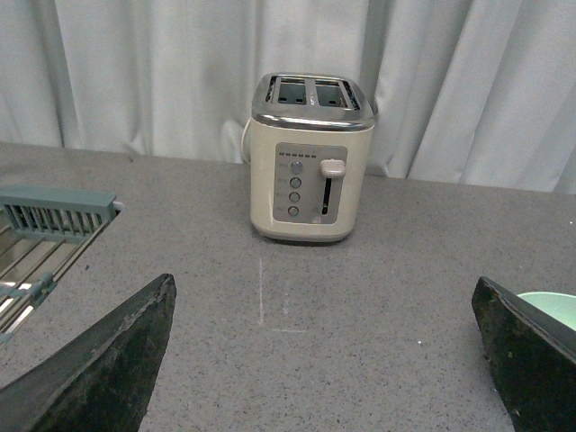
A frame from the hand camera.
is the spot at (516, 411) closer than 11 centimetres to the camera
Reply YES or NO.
YES.
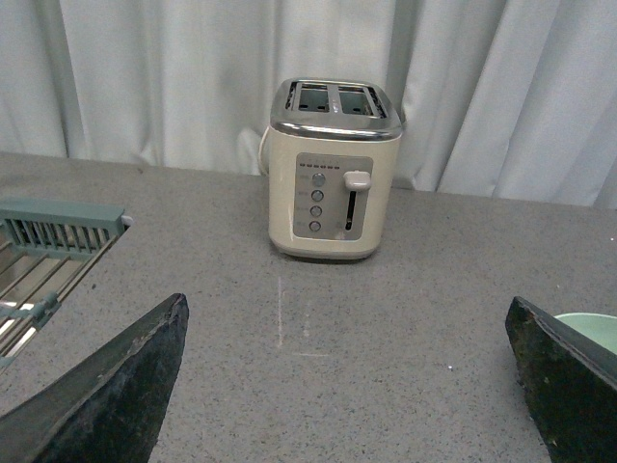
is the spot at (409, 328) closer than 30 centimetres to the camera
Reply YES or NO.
NO.
